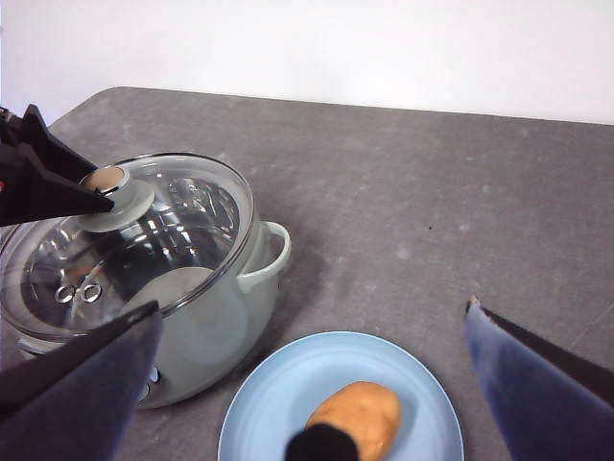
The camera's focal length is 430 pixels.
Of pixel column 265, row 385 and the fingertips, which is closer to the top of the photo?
the fingertips
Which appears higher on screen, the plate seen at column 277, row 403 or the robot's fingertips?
the robot's fingertips
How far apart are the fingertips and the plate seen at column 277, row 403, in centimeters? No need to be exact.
31 centimeters
